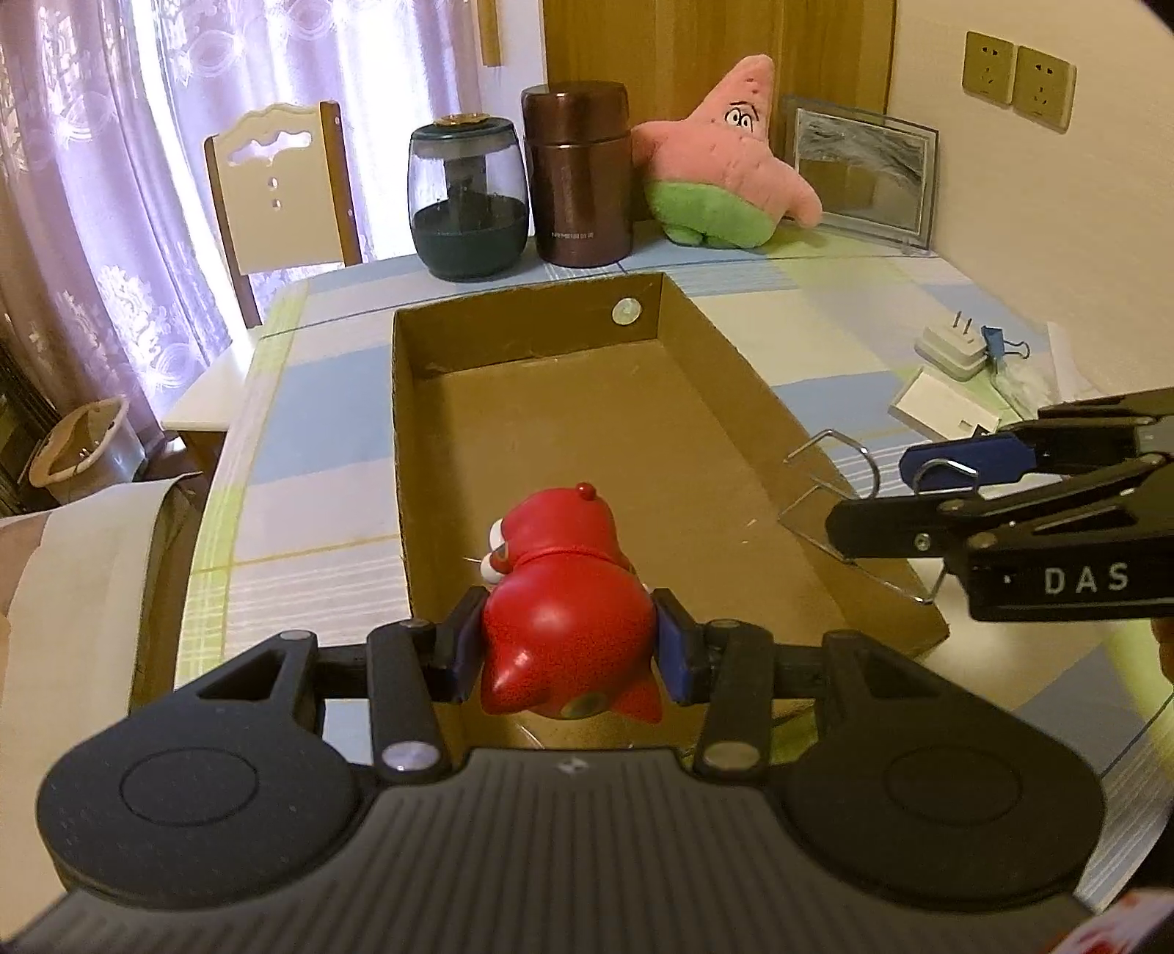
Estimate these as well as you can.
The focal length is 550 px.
Verify: width of the glossy red toy figurine > 20 mm?
1. No 2. Yes
2.
How far would I have to move to get from the glossy red toy figurine located at (569,621) to the cardboard box located at (519,392) in a straight line?
1. 294 mm 2. 579 mm
1.
Depth estimate for the cardboard box, please.
1. 395 mm 2. 1084 mm 3. 239 mm 4. 655 mm
1.
